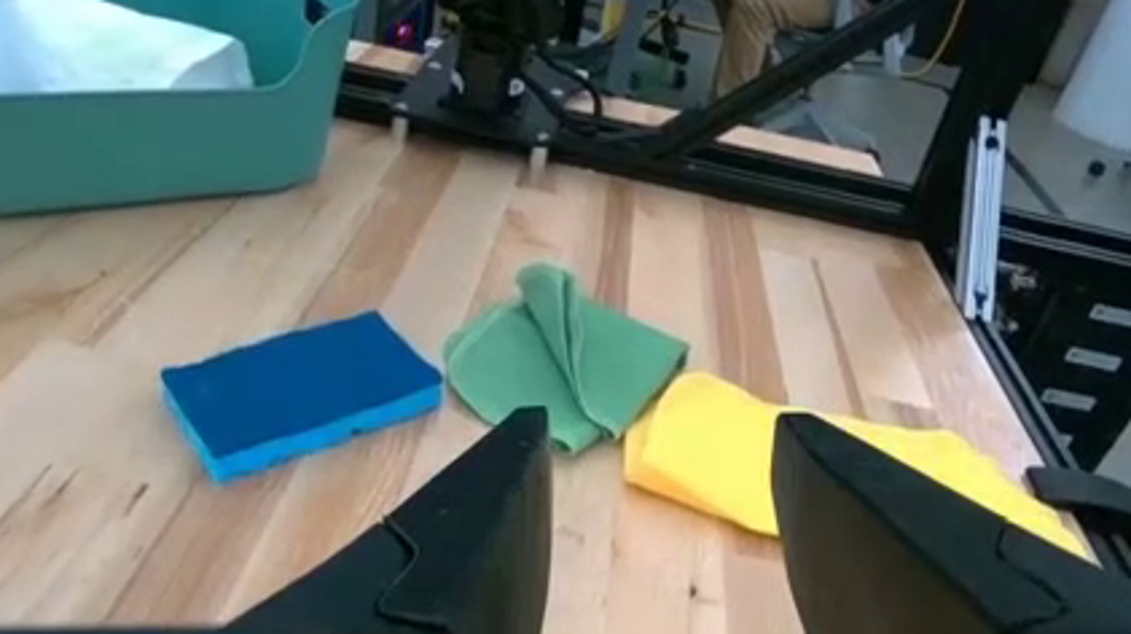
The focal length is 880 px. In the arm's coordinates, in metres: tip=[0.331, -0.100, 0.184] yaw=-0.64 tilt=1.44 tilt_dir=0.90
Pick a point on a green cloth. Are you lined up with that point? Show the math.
Green cloth: pixel (549, 353)
Spot straight below the gripper: below the image
Error right in the image ≈ 0.005 m
Error up in the image ≈ 0.313 m
Image right, in the arm's axes = (cos(yaw), sin(yaw)) = (cos(-0.64), sin(-0.64)) = (0.802, -0.597)
Image up, in the arm's axes = (-sin(yaw), cos(yaw)) = (0.597, 0.802)
Move = error right · image right + error up · image up = 0.005 · (0.802, -0.597) + 0.313 · (0.597, 0.802) = (0.191, 0.248) m
Target = tip + move = (0.331, -0.100) + (0.191, 0.248) = (0.522, 0.148) m
Length of the move = √(0.191² + 0.248²) = 0.313 m
Lined up (within 0.02 m)? 0.313 ≥ 0.02, so no
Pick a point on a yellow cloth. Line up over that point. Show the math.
Yellow cloth: pixel (699, 447)
Spot straight below the gripper: below the image
Error right in the image ≈ 0.083 m
Error up in the image ≈ 0.255 m
Image right, in the arm's axes = (cos(yaw), sin(yaw)) = (cos(-0.64), sin(-0.64)) = (0.802, -0.597)
Image up, in the arm's axes = (-sin(yaw), cos(yaw)) = (0.597, 0.802)
Move = error right · image right + error up · image up = 0.083 · (0.802, -0.597) + 0.255 · (0.597, 0.802) = (0.219, 0.155) m
Target = tip + move = (0.331, -0.100) + (0.219, 0.155) = (0.550, 0.055) m
Length of the move = √(0.219² + 0.155²) = 0.268 m
Already lined up (within 0.02 m)? 0.268 ≥ 0.02, so no
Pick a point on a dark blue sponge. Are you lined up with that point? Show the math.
Dark blue sponge: pixel (334, 380)
Spot straight below the gripper: below the image
Error right in the image ≈ -0.094 m
Error up in the image ≈ 0.252 m
Image right, in the arm's axes = (cos(yaw), sin(yaw)) = (cos(-0.64), sin(-0.64)) = (0.802, -0.597)
Image up, in the arm's axes = (-sin(yaw), cos(yaw)) = (0.597, 0.802)
Move = error right · image right + error up · image up = -0.094 · (0.802, -0.597) + 0.252 · (0.597, 0.802) = (0.075, 0.258) m
Target = tip + move = (0.331, -0.100) + (0.075, 0.258) = (0.406, 0.158) m
Length of the move = √(0.075² + 0.258²) = 0.269 m
Lined up (within 0.02 m)? 0.269 ≥ 0.02, so no
